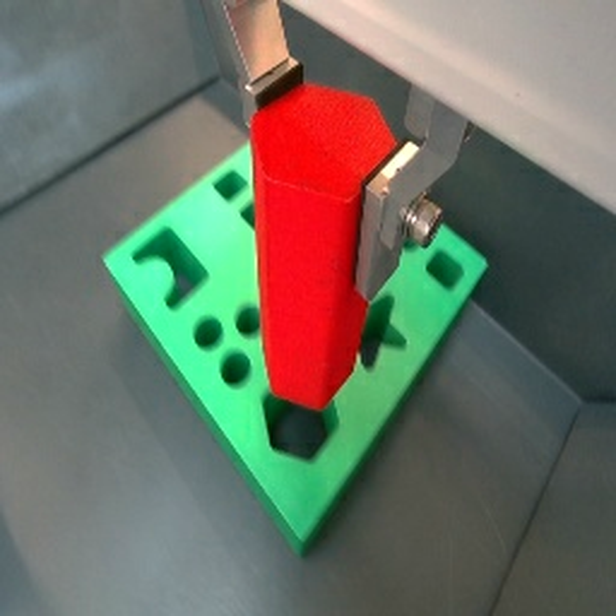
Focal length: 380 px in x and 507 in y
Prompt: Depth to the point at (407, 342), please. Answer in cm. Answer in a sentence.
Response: The depth at the point at (407, 342) is 28.6 cm.

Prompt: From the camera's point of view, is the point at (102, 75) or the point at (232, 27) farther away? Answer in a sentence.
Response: Comparing how far the point at (232, 27) and the point at (102, 75) are from the camera, the farther is the point at (102, 75).

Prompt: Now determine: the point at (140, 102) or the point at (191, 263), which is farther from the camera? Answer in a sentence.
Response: From the camera's viewpoint, the farther of the point at (140, 102) and the point at (191, 263) is the point at (140, 102).

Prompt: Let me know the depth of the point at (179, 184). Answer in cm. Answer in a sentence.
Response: The estimated depth of the point at (179, 184) from the camera is 42.6 cm.

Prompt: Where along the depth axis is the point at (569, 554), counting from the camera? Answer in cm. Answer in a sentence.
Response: Seen from the camera, the point at (569, 554) lies at a depth of 24.7 cm.

